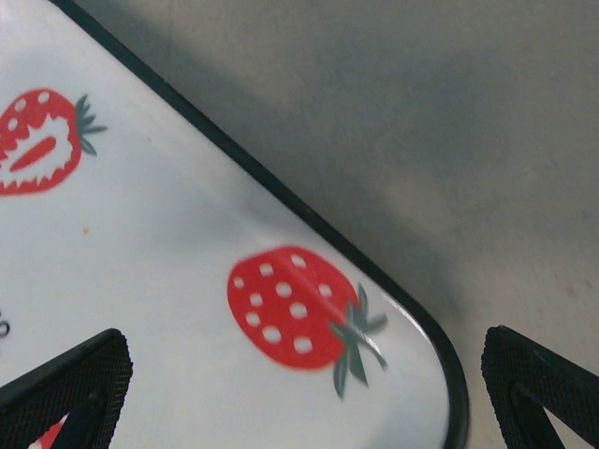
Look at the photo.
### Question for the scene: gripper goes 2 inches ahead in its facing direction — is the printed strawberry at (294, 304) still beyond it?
no

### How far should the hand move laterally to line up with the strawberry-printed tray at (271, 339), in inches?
0.5 to the left

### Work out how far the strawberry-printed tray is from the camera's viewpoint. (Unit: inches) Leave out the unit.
5.4

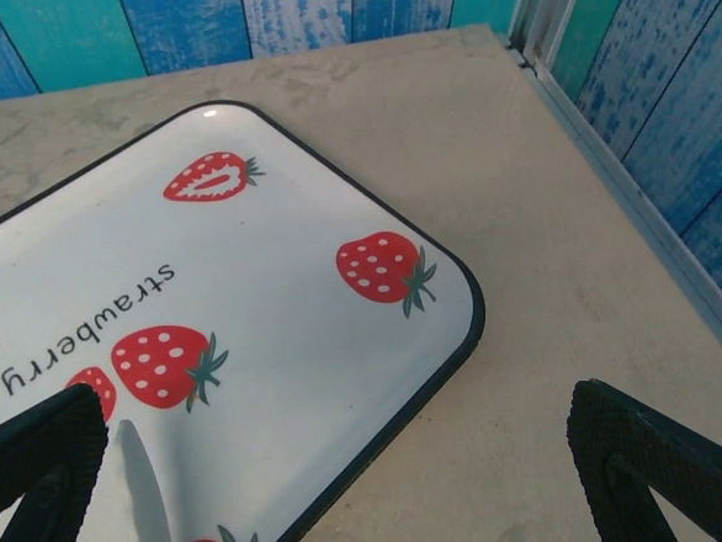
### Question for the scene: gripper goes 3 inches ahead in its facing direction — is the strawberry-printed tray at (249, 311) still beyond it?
yes

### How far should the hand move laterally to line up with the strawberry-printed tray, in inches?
1.9 to the left

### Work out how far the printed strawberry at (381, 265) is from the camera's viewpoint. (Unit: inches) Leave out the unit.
11.6

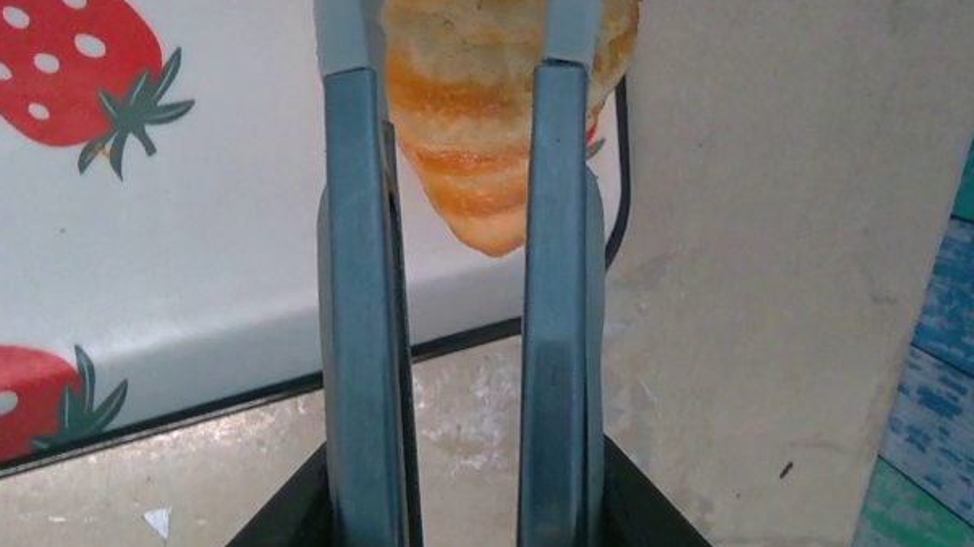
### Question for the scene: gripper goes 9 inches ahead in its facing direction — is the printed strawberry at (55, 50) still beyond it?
no

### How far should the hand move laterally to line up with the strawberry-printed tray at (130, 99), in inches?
3.7 to the left

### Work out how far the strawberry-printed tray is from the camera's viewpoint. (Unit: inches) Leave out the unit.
7.0

